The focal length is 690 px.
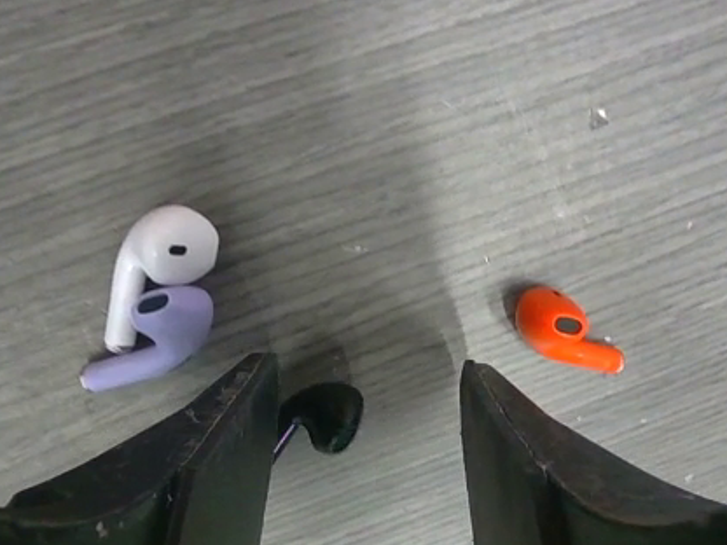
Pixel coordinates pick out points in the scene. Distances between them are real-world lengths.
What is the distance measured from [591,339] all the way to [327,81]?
0.086 m

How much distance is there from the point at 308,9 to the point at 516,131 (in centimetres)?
5.0

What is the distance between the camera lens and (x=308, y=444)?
0.158m

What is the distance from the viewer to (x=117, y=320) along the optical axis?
138 mm

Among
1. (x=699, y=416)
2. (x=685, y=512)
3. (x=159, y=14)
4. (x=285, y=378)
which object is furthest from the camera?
(x=699, y=416)

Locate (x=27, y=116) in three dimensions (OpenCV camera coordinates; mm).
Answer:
(-64, -30, 132)

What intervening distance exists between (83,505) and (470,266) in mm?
103

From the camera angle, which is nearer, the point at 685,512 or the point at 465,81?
the point at 685,512

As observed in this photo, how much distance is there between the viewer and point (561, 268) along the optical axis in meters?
0.157

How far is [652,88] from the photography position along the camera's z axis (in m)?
0.150

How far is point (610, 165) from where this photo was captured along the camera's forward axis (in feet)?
0.501

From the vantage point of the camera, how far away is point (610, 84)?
0.487ft

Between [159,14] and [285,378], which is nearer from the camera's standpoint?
[159,14]

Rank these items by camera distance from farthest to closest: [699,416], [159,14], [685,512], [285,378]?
[699,416]
[285,378]
[159,14]
[685,512]

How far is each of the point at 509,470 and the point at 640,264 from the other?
0.276 feet

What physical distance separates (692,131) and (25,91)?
0.141 metres

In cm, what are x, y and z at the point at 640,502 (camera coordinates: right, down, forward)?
(2.9, 2.4, 7.1)

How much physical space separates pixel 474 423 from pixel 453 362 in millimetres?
33

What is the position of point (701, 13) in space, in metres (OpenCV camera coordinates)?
(0.073, -0.056, 0.148)

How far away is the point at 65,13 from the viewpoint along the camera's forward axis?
5.08 inches

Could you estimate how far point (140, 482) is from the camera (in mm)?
79

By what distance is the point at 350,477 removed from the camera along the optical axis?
16.1 centimetres

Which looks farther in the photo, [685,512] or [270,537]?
[270,537]
